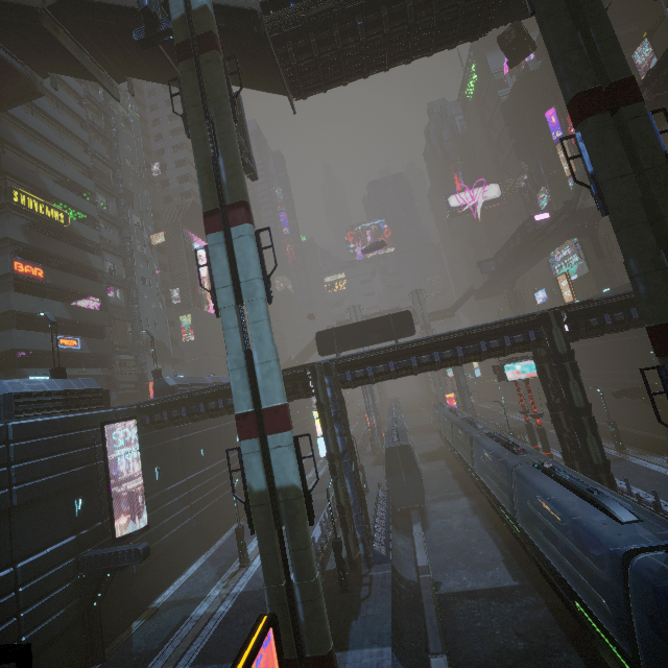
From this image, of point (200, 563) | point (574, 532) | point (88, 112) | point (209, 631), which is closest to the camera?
point (574, 532)

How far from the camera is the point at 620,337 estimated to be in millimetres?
32375

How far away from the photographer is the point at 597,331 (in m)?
18.7

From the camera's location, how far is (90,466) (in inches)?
722

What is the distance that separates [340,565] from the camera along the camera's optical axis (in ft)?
57.3

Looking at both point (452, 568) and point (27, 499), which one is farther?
point (452, 568)

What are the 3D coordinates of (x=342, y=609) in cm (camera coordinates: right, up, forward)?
(43, -1327, 1611)

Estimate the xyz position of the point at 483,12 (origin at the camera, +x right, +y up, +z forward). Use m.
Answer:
(7.88, 16.95, 17.58)

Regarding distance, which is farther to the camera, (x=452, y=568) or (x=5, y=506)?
(x=452, y=568)

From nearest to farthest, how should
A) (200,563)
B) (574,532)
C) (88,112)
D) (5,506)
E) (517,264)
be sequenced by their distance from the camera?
1. (574,532)
2. (5,506)
3. (200,563)
4. (88,112)
5. (517,264)

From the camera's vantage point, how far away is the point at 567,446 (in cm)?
2023

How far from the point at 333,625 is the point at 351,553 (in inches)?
167

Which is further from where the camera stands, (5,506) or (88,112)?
(88,112)

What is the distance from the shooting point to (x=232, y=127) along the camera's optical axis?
608 inches

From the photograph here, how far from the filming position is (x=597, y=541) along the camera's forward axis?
1105cm

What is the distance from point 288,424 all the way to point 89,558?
13.0m

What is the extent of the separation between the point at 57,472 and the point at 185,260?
43195 mm

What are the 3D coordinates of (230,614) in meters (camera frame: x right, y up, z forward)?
(-5.47, -14.76, 17.59)

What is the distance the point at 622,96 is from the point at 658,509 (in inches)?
765

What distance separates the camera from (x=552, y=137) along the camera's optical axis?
5581 cm

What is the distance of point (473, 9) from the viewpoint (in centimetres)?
1756

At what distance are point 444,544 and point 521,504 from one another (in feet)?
26.7

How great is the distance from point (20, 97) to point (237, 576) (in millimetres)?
39178
